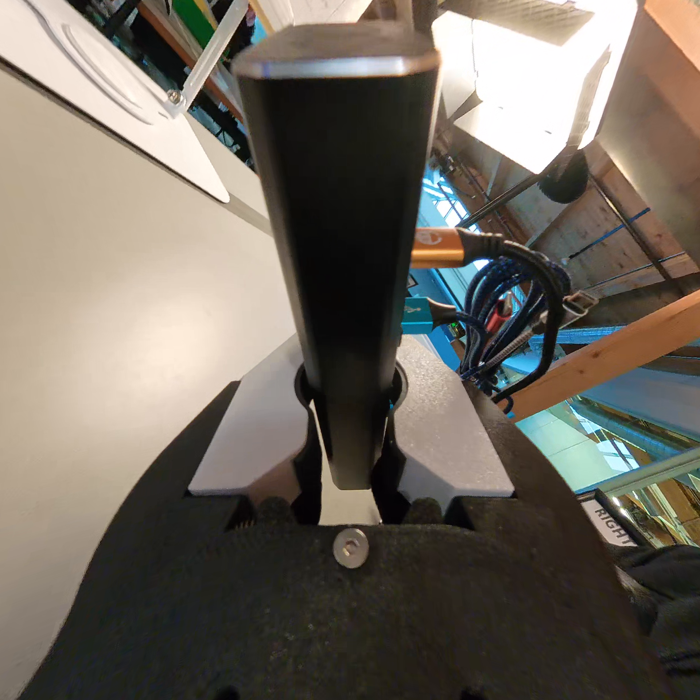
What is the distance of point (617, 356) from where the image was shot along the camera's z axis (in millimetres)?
1550

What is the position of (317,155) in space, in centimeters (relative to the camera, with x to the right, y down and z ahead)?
(-0.4, -2.4, 3.7)

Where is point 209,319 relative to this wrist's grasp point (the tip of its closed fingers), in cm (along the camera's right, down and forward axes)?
(-9.7, -0.5, 5.1)

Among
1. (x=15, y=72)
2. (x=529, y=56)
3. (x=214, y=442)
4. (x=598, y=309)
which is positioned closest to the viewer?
(x=214, y=442)

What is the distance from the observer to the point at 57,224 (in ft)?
0.468

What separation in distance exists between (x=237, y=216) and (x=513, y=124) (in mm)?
588

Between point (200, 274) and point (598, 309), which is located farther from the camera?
point (598, 309)

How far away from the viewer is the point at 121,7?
3.296 ft

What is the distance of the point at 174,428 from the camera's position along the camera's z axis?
0.453 feet

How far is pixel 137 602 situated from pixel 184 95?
445 millimetres

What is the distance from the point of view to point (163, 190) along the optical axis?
9.52 inches

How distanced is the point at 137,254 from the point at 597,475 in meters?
4.638

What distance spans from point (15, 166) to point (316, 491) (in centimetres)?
23.7

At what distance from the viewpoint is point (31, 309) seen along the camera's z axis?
11.3 cm

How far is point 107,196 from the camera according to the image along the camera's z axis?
18.3 centimetres

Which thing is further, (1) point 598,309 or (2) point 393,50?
(1) point 598,309

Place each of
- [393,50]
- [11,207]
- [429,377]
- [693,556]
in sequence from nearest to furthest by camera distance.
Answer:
[393,50]
[429,377]
[11,207]
[693,556]

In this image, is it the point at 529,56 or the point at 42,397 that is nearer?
the point at 42,397

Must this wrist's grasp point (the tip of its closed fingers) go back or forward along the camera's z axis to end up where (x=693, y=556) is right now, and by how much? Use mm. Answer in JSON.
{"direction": "forward", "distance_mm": 164}

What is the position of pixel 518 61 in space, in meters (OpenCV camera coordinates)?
(0.283, -0.486, 0.494)

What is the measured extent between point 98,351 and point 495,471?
0.156 metres

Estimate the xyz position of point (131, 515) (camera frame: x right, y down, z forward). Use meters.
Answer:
(-0.044, 0.033, 0.059)

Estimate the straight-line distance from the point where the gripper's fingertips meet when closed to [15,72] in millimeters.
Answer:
246

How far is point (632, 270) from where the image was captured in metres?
3.685

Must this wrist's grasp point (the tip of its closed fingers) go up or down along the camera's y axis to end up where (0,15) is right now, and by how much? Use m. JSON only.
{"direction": "up", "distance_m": 0.191}

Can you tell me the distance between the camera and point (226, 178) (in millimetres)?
395

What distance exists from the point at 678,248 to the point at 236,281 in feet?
14.489
